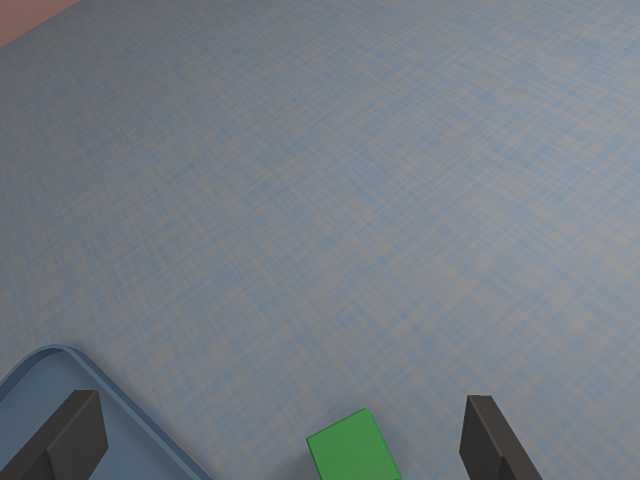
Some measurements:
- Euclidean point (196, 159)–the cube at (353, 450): 11.8 inches
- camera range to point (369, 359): 10.0 inches
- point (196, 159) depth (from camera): 15.2 inches
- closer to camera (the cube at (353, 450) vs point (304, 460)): the cube at (353, 450)
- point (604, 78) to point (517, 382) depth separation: 3.8 inches
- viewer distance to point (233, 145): 15.2 inches
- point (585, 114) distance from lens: 12.3 inches
